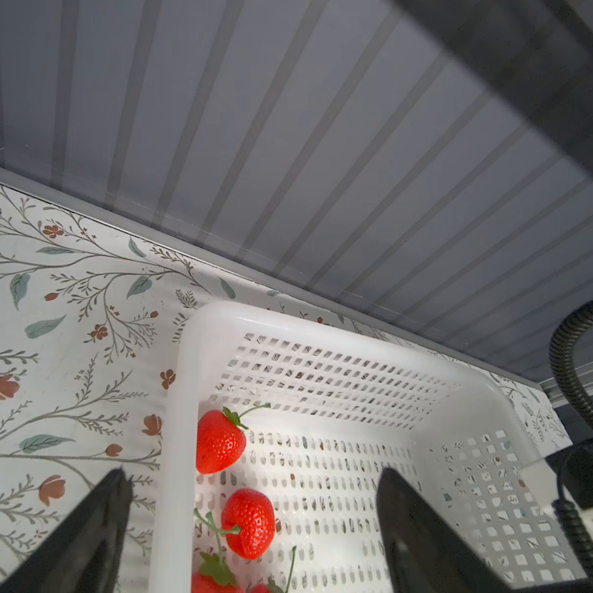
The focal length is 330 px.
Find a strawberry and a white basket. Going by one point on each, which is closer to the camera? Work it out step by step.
Strawberry: at (249, 509), depth: about 22.8 cm
White basket: at (374, 404), depth: about 32.6 cm
Comparison: 22.8 < 32.6
Closer to the camera: strawberry
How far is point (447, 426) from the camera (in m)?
0.360
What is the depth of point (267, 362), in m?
0.256
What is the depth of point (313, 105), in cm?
30.7
